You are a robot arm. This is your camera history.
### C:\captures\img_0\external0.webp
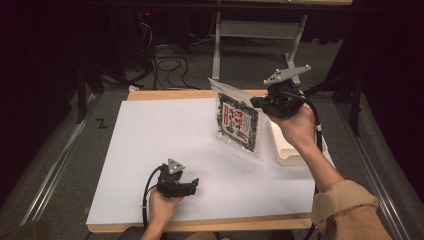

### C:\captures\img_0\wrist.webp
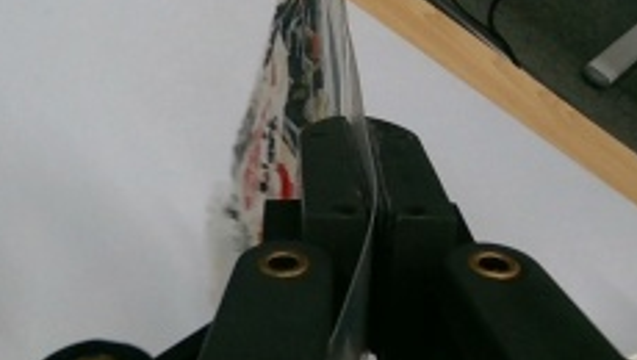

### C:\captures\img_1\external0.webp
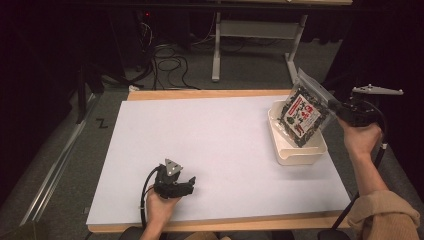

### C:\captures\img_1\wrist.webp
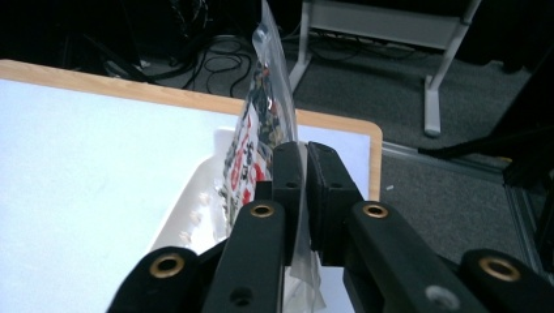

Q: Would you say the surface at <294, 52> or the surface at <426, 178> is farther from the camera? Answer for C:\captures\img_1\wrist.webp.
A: The surface at <294, 52>
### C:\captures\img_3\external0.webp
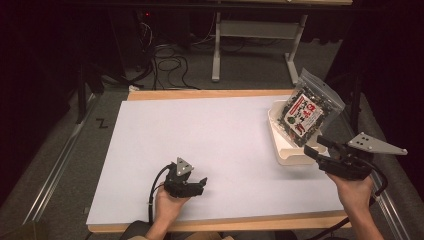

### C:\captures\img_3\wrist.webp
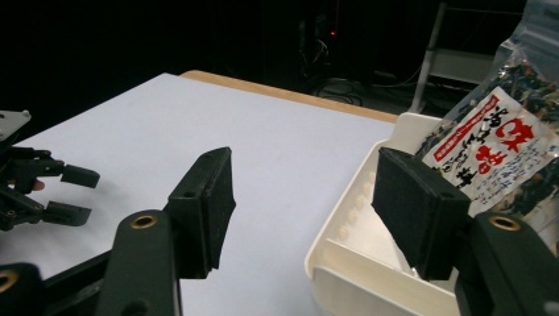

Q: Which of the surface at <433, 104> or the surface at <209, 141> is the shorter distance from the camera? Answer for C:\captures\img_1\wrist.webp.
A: The surface at <209, 141>
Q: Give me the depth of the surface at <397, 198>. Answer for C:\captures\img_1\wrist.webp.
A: 42.8 in
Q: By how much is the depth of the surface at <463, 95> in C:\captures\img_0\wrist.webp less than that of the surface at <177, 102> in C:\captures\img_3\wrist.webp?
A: 5.7 in
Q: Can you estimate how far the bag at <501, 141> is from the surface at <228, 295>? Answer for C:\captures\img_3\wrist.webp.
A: 11.0 in
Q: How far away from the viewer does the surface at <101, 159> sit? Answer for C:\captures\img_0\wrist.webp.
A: 15.5 in
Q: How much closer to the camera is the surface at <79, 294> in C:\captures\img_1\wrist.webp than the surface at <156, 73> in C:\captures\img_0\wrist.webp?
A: 6.2 in
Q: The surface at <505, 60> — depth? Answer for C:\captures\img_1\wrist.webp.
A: 63.7 in
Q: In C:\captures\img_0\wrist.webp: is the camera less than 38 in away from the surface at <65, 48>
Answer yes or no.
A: Yes
